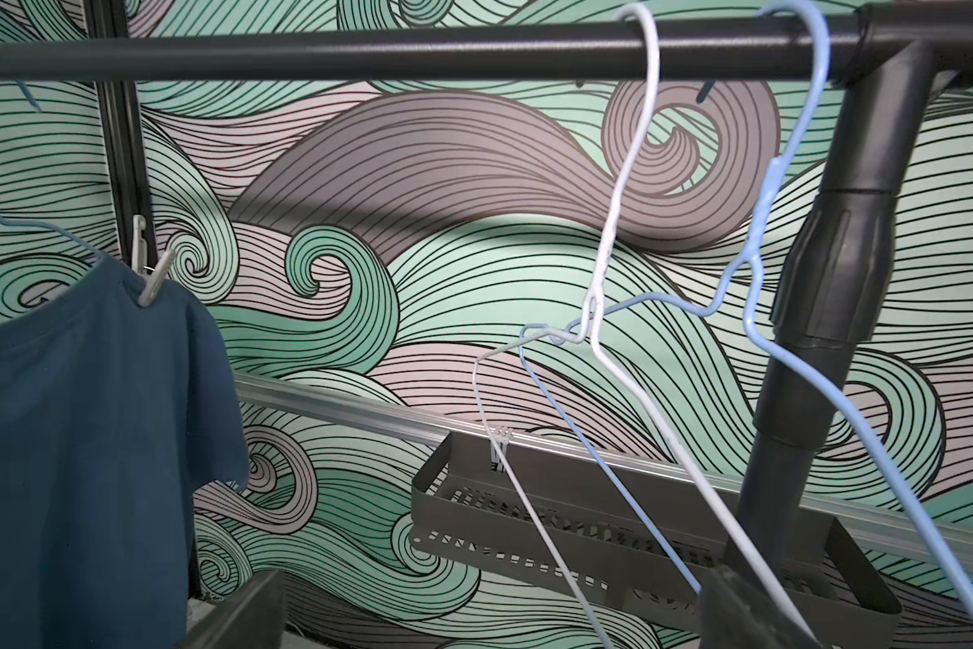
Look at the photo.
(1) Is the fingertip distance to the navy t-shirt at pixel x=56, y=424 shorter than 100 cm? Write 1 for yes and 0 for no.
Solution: 1
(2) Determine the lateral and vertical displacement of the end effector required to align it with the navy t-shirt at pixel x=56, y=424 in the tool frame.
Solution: 33.3 cm left; 10.5 cm down
